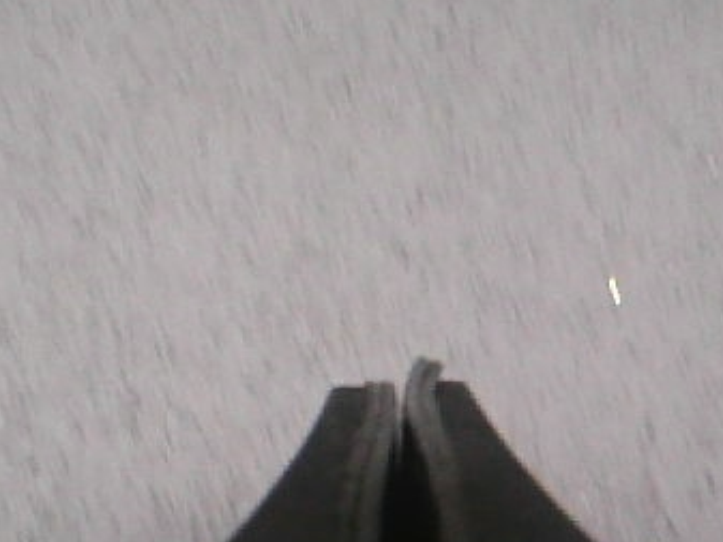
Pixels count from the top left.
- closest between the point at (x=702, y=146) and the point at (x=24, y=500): the point at (x=24, y=500)
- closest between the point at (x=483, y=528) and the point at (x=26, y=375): the point at (x=483, y=528)
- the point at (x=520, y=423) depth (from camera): 292 mm
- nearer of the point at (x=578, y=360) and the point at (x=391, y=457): the point at (x=391, y=457)
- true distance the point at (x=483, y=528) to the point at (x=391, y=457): 23 mm
